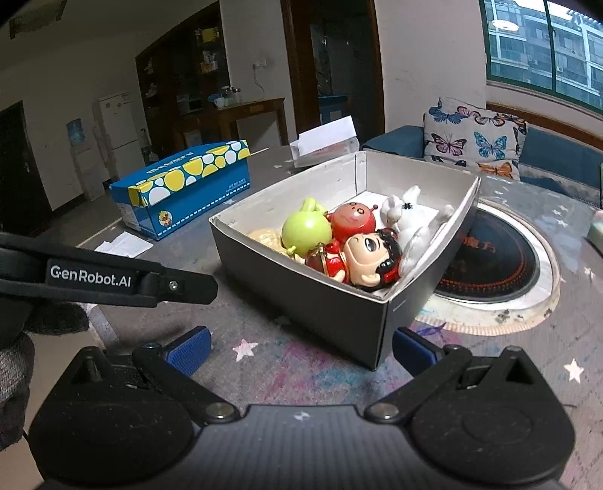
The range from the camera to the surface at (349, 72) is 333 cm.
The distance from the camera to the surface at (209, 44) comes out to 250 cm.
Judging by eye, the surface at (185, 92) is 335 cm from the camera.
